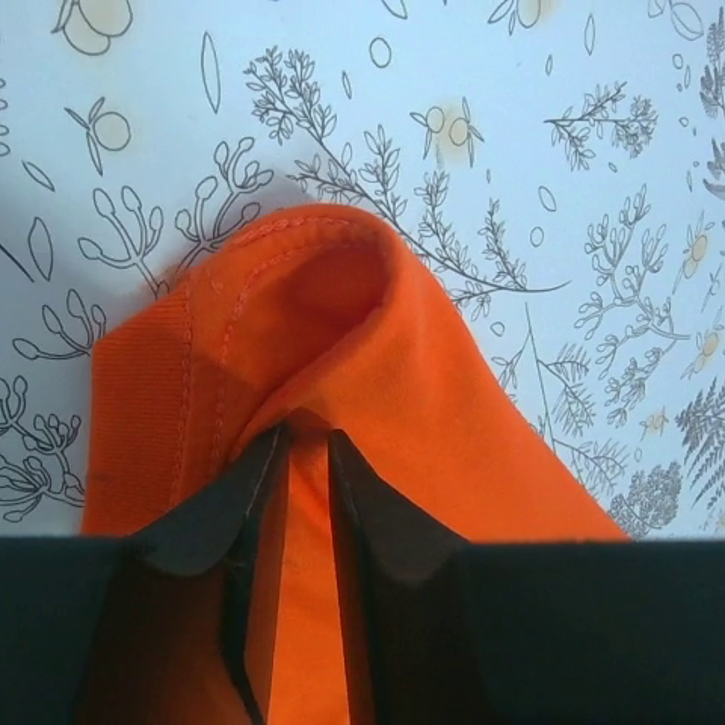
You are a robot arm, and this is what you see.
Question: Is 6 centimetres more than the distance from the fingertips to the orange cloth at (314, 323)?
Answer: Yes.

